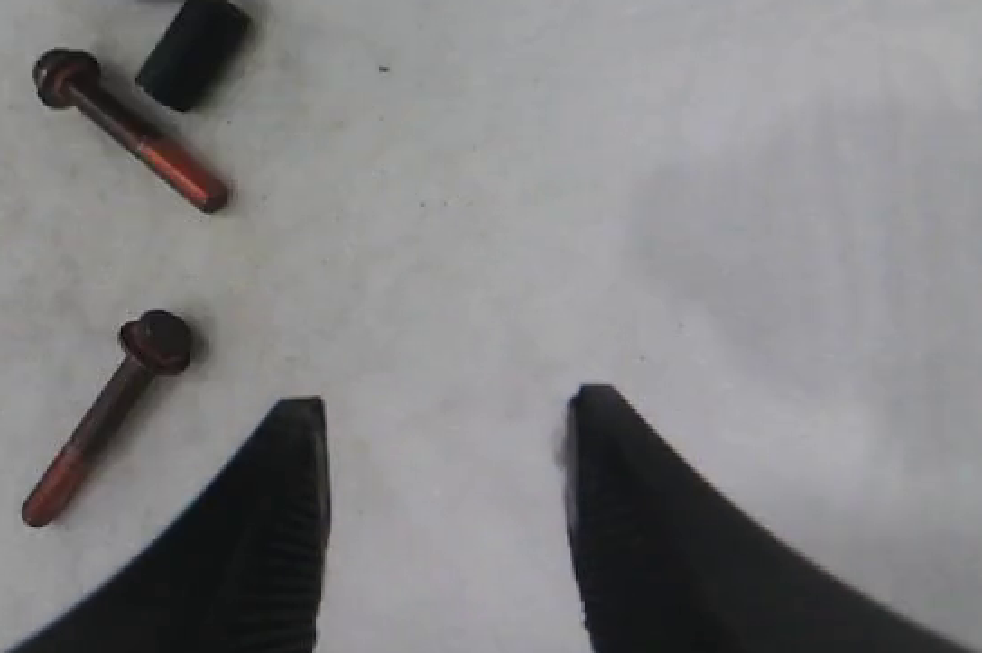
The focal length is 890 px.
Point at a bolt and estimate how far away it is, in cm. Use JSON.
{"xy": [159, 340], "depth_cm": 23.5}
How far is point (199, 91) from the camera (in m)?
0.25
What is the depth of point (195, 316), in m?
0.25
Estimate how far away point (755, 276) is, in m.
0.19
